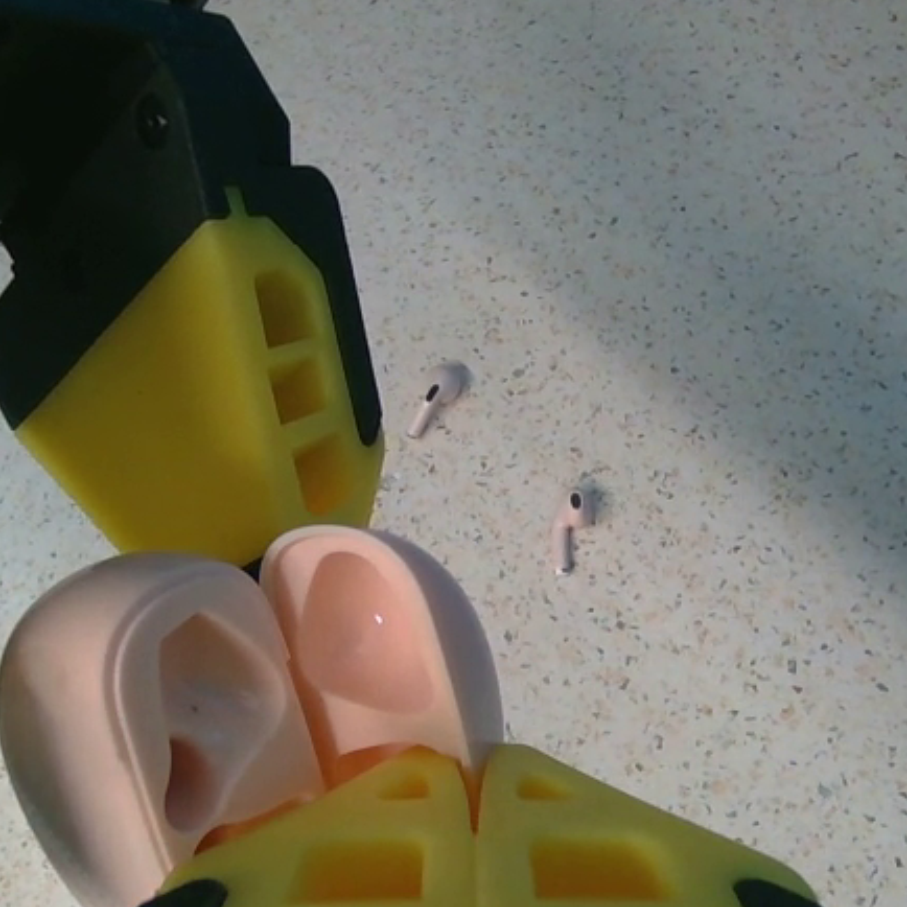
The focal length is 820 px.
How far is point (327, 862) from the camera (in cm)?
7.1
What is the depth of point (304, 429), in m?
0.109
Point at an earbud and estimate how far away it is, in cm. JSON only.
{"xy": [446, 383], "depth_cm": 33.6}
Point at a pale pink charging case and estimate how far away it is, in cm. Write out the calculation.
Position in the image: (180, 699)
Opposite edges: (16, 788), (458, 589)
Apparent size = √((458 − 16)² + (788 − 589)²) = 485 px
Actual size ≈ 4.8 cm
Distance = focal length × actual size ÷ apparent size = 820 × 4.8 ÷ 485 = 8.1 cm
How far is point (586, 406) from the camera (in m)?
0.330
